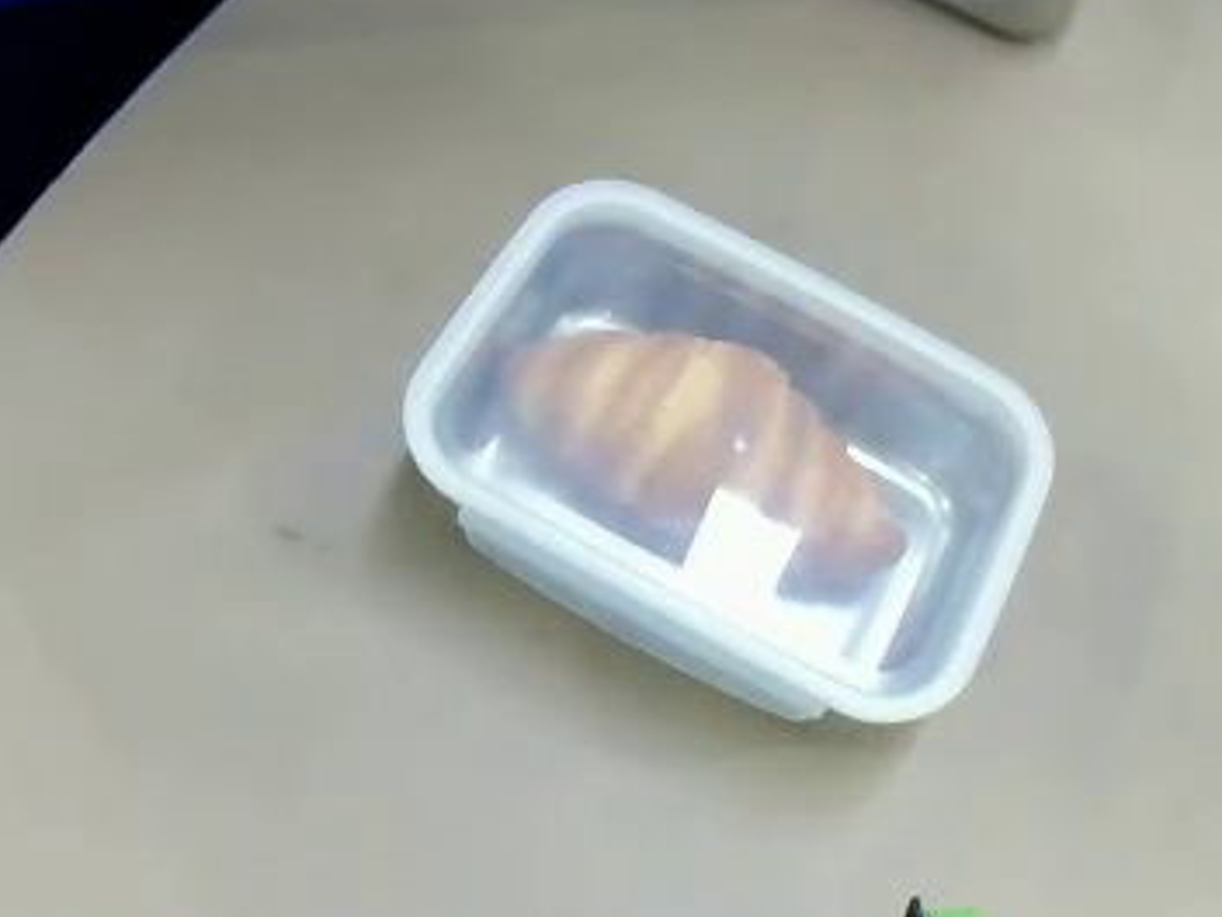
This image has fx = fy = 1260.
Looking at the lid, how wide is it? 5.4 inches
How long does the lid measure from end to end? 7.7 inches
